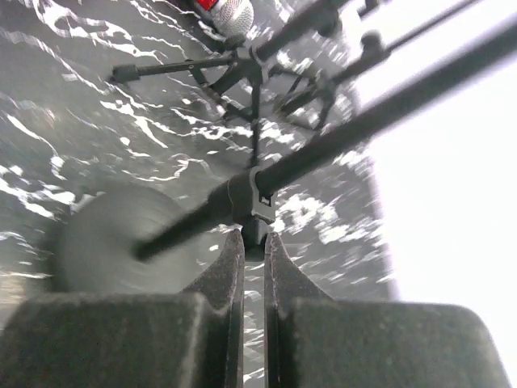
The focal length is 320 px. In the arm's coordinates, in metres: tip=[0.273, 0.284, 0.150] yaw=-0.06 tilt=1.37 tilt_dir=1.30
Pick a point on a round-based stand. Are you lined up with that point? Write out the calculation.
Round-based stand: pixel (95, 260)
Going straight down, the gripper lands at: (125, 275)
Error right in the picture ≈ -0.022 m
Error up in the picture ≈ 0.008 m
Picture right, in the arm's axes = (cos(yaw), sin(yaw)) = (cos(-0.06), sin(-0.06)) = (0.998, -0.060)
Picture up, in the arm's axes = (-sin(yaw), cos(yaw)) = (0.060, 0.998)
Move = error right × picture right + error up × picture up = -0.022 × (0.998, -0.060) + 0.008 × (0.060, 0.998) = (-0.021, 0.009) m
New position = tip + move = (0.273, 0.284) + (-0.021, 0.009) = (0.252, 0.293) m
Length of the move = √((-0.021)² + 0.009²) = 0.023 m
Lined up (within 0.02 m)? 0.023 ≥ 0.02, so no
